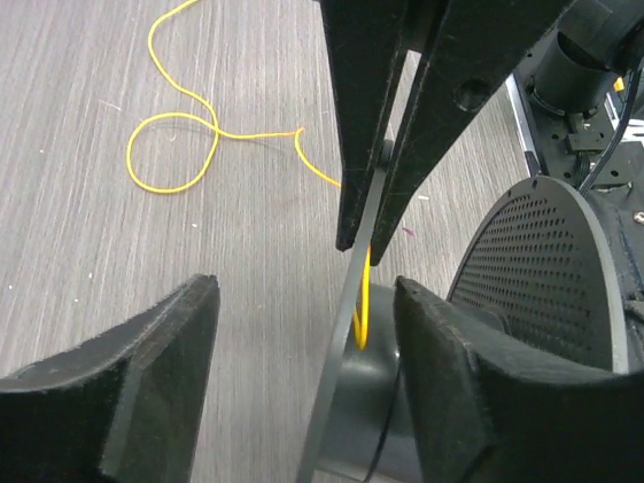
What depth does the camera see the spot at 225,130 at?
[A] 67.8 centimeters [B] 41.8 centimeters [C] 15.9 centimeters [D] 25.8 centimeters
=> [B]
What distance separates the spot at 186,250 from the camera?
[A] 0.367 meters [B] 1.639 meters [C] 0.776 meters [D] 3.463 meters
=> [A]
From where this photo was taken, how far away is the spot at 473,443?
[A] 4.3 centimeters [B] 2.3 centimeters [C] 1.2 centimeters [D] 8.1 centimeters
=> [D]
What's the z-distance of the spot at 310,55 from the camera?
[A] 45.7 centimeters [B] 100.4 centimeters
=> [A]
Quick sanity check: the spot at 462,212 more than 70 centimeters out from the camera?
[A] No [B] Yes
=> [A]
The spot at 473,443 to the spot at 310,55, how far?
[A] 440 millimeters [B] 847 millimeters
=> [A]
